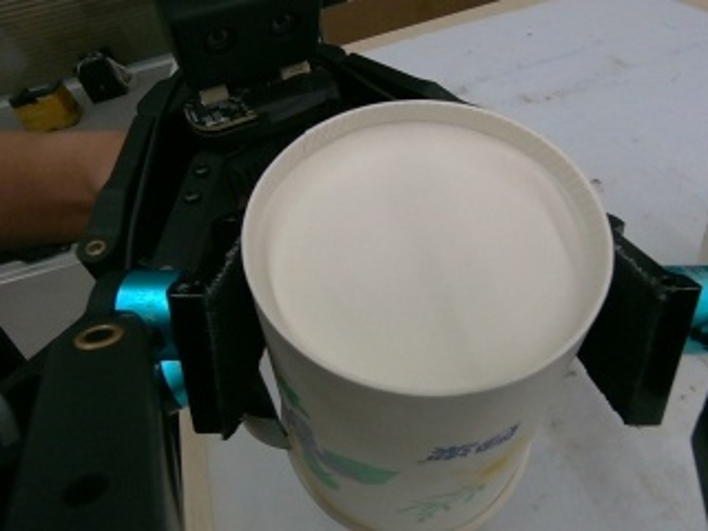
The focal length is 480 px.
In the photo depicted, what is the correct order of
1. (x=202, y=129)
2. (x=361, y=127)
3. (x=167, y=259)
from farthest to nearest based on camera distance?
(x=202, y=129), (x=167, y=259), (x=361, y=127)

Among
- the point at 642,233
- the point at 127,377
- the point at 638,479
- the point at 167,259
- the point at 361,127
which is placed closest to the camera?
the point at 127,377

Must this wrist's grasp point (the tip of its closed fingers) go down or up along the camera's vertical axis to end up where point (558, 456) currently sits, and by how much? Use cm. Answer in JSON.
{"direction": "down", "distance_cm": 7.0}

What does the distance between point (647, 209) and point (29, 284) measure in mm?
1467

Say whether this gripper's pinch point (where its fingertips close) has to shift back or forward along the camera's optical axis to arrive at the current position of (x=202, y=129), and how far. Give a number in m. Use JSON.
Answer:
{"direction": "forward", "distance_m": 0.027}

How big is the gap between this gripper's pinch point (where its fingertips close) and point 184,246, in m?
0.057

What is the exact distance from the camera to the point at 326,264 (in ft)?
0.260

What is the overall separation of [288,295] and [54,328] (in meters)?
1.323

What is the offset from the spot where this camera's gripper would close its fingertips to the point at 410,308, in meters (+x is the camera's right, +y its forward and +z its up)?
(-0.005, -0.038, 0.000)

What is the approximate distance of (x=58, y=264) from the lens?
134.9 cm

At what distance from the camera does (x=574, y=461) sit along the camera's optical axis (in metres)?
0.185

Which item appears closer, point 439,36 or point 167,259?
point 167,259

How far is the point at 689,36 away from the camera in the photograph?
412 mm

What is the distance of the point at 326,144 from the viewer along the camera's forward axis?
9.2cm

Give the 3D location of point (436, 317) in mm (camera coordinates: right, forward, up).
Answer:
(13, 73, -8)

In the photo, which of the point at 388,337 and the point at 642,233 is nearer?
the point at 388,337

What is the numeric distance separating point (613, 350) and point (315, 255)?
0.177ft

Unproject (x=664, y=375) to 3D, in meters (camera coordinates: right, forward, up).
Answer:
(0.050, 0.075, -0.018)

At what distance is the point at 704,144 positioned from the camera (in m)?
0.305

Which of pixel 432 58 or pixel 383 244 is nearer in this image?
pixel 383 244

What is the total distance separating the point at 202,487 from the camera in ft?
0.677

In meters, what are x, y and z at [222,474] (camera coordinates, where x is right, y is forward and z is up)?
(-0.057, 0.209, -0.090)

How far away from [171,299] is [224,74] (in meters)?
0.099

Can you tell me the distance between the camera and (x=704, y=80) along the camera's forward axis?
36.0 centimetres

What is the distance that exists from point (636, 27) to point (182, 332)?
0.525 m

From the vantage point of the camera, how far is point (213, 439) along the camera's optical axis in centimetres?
22.2
